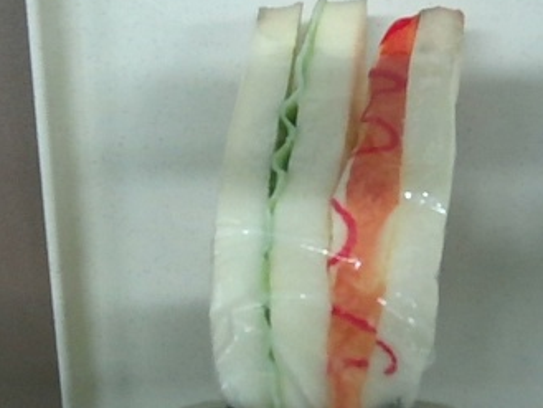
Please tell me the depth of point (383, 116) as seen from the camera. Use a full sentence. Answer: Along the camera's viewing axis, point (383, 116) is 13 cm out.
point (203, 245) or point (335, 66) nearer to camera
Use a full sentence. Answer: Of point (203, 245) and point (335, 66), the one in front from the camera's view is point (335, 66).
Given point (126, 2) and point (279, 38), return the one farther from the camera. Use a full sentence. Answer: Measured from the camera, the farther of point (126, 2) and point (279, 38) is point (126, 2).
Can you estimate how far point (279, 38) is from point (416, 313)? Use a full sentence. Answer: The actual distance between point (416, 313) and point (279, 38) is close to 7 cm.
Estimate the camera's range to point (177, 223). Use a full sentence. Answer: From the lens, point (177, 223) is about 21 cm away.
